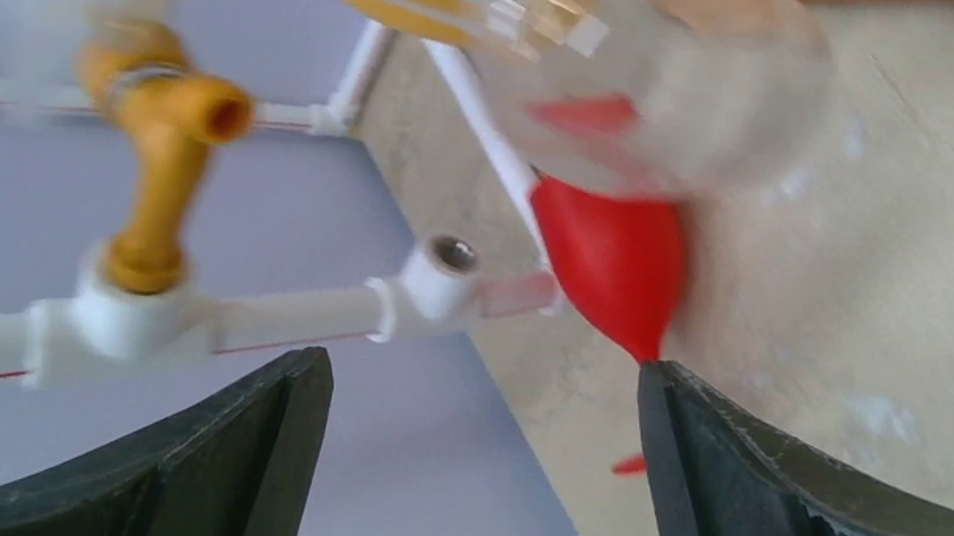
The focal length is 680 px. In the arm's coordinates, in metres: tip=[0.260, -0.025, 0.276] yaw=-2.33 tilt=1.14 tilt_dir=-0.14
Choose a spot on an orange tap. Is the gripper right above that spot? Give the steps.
Orange tap: pixel (177, 108)
Where the gripper would land: (922, 240)
Offset right in the picture ~ -0.106 m
Offset up in the picture ~ 0.047 m
Picture right, in the arm's axes = (cos(yaw), sin(yaw)) = (cos(-2.33), sin(-2.33)) = (-0.688, -0.725)
Picture up, in the arm's axes = (-sin(yaw), cos(yaw)) = (0.725, -0.688)
Move = offset right * picture right + offset up * picture up = -0.106 * (-0.688, -0.725) + 0.047 * (0.725, -0.688) = (0.107, 0.045) m
Goal = tip + move = (0.260, -0.025) + (0.107, 0.045) = (0.367, 0.020) m
Length of the move = sqrt(0.107**2 + 0.045**2) = 0.116 m
Lined up (within 0.02 m)? 0.116 >= 0.02, so no
